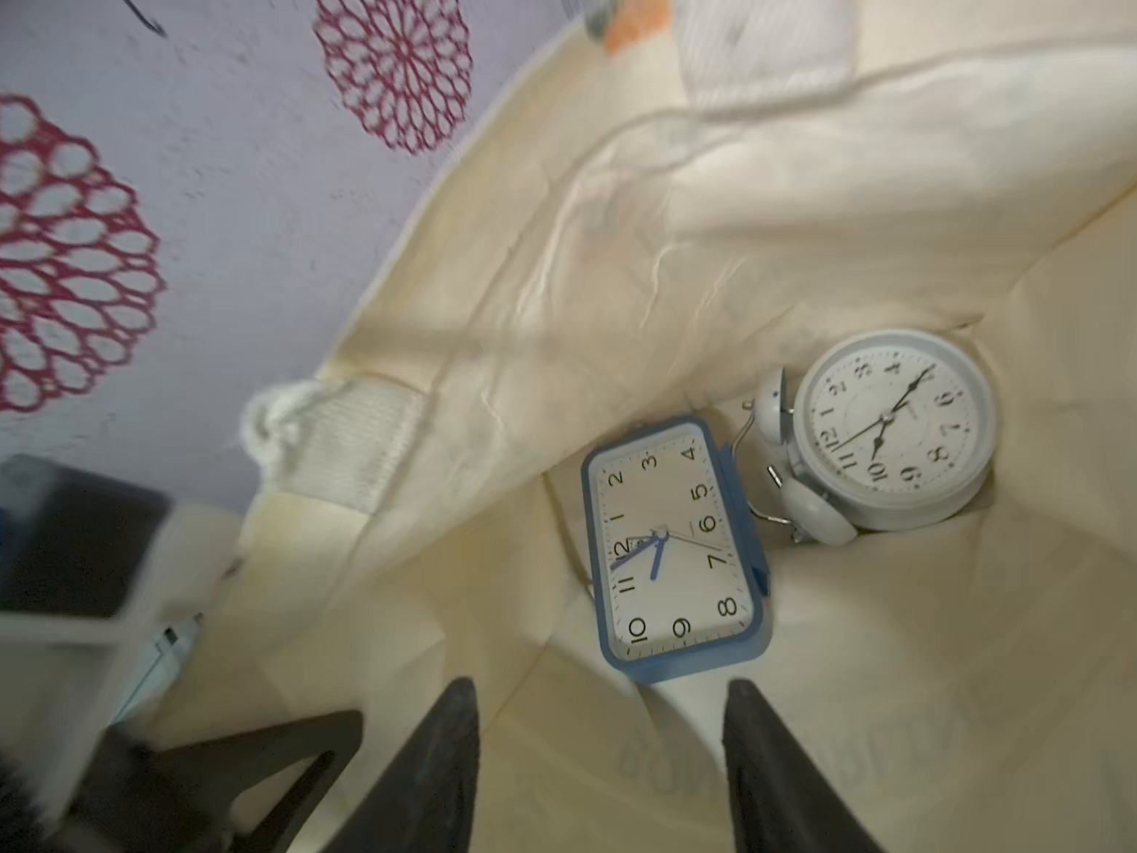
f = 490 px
Q1. Between the light blue square clock @ (x=673, y=538) and the white round alarm clock @ (x=887, y=437), which has the smaller pixel column number, counting from the image's left edge: the light blue square clock @ (x=673, y=538) or the white round alarm clock @ (x=887, y=437)?
A1. the light blue square clock

Q2. Suppose another picture is butted against this photo's right edge. Is the white round alarm clock @ (x=887, y=437) nearer that shared border than the opposite edge?
A2. yes

